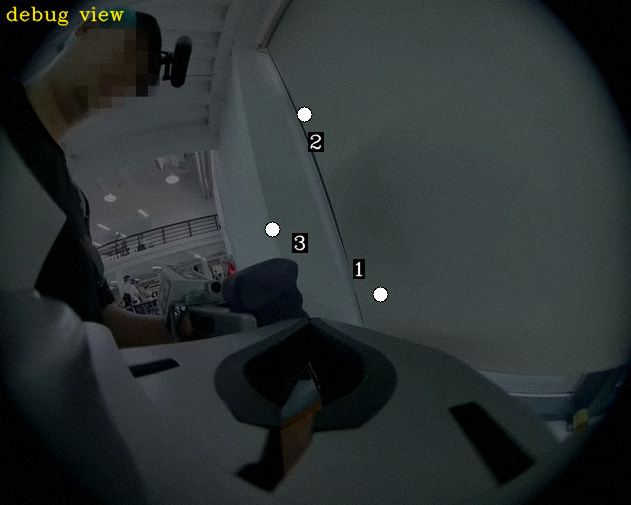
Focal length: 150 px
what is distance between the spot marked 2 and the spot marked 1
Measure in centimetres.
76.7
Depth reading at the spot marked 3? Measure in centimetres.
45.0
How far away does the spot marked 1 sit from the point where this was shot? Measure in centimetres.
44.6
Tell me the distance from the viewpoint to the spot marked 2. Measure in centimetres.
51.2
